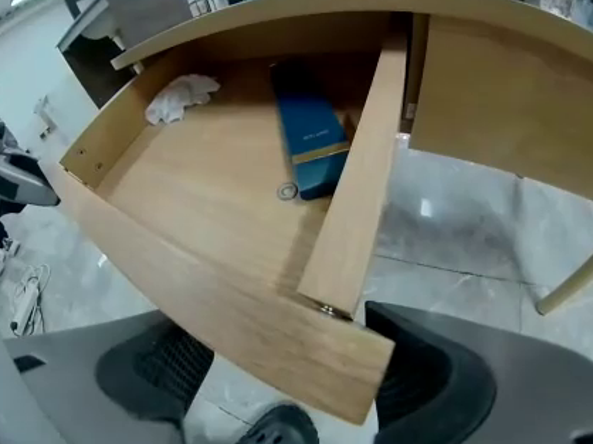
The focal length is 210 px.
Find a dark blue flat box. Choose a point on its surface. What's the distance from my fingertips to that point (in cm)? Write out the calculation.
Where the fingertips would meet: at (272, 302), depth ~ 10.7 cm
Dark blue flat box: at (312, 141), depth ~ 14.7 cm
Forward = object depth - fingertip depth = 14.7 - 10.7 = 4.0 cm
Right of the fingertips ~ 2.6 cm
Down from the fingertips ~ -9.5 cm
Distance = sqrt(forward**2 + right**2 + down**2) = sqrt(4.0**2 + 2.6**2 + (-9.5)**2) = 10.6 cm
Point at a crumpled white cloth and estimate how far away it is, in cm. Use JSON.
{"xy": [180, 95], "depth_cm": 26.9}
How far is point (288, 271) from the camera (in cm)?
12.3
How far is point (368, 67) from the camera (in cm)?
20.4
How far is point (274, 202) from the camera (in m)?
0.151
